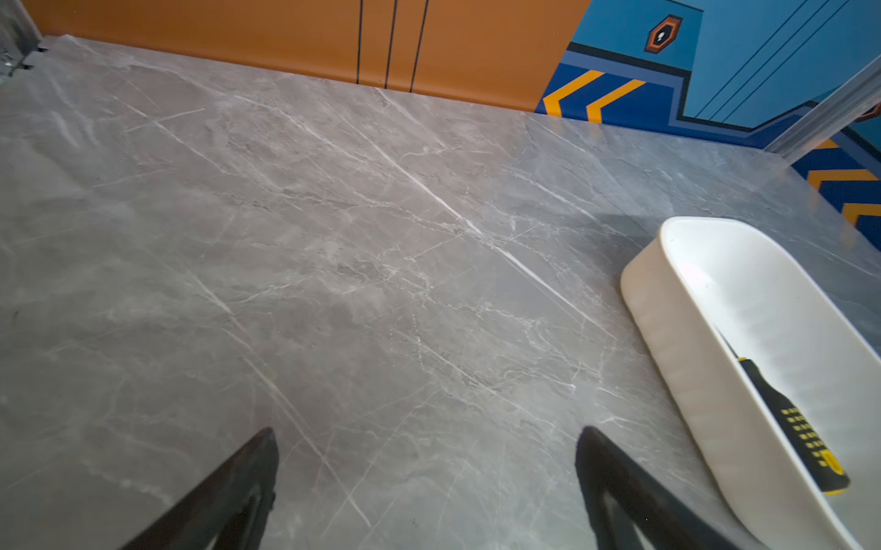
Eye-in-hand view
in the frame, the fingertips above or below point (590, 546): Above.
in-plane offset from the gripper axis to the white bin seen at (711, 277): Right 31.5 cm, down 7.3 cm.
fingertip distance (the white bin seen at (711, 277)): 40.2 cm.
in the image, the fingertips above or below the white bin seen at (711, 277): Below.
